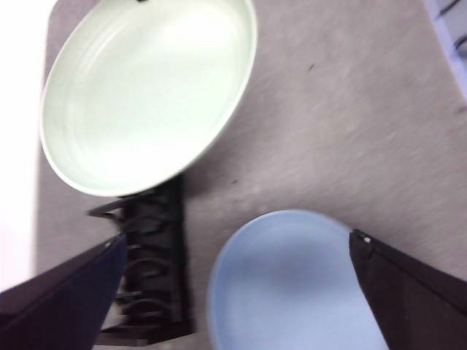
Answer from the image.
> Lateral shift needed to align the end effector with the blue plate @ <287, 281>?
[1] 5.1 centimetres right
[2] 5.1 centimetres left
1
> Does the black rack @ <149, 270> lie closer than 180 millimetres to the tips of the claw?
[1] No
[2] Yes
1
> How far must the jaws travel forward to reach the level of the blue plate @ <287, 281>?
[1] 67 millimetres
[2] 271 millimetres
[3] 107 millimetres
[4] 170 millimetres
4
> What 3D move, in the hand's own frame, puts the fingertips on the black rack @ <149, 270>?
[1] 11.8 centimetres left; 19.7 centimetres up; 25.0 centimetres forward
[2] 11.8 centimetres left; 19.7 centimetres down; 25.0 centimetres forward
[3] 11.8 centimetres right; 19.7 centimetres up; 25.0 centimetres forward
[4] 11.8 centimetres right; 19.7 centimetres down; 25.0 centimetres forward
2
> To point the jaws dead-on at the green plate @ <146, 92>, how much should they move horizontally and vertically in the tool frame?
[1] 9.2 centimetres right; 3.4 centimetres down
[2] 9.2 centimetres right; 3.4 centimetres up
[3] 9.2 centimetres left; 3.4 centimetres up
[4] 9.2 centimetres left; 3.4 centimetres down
3
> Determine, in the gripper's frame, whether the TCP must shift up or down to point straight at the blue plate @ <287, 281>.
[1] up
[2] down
2
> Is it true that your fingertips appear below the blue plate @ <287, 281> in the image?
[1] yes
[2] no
2
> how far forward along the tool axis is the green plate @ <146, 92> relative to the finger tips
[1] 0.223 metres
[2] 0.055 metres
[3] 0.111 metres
1
